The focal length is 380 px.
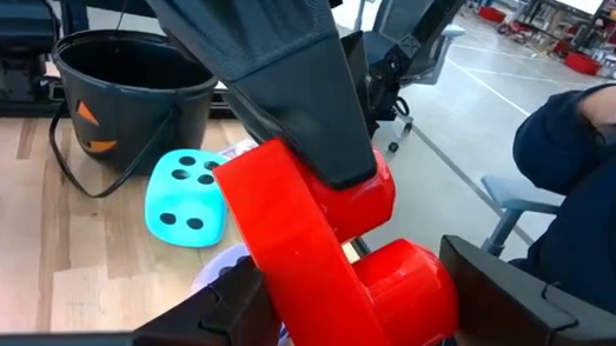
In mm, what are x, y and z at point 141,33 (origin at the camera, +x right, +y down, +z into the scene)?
(-220, -185, 525)

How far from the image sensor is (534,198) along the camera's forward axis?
74.9cm

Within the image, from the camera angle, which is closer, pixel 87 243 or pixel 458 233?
pixel 87 243

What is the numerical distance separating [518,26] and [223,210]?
590.7 cm

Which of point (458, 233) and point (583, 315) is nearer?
point (583, 315)

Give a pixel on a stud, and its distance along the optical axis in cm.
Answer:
[422, 300], 8.1 cm

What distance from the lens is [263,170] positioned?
8.6 centimetres

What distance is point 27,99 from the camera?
54.5 centimetres

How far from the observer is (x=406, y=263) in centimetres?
8.5

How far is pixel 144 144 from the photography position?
0.449 meters

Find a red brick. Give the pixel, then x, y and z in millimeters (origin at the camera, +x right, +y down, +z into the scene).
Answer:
[305,266], at (0, 20, 81)

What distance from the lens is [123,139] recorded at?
17.30 inches

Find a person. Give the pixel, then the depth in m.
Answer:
(610, 194), 0.511 m

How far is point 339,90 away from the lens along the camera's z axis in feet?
0.291

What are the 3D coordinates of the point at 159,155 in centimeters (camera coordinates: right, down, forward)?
(-17.7, -2.0, 46.7)

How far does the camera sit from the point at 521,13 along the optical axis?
509.1 centimetres

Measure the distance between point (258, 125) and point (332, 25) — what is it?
0.052m

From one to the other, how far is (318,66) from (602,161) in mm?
616

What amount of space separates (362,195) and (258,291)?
32 millimetres

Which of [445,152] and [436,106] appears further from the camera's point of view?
[436,106]
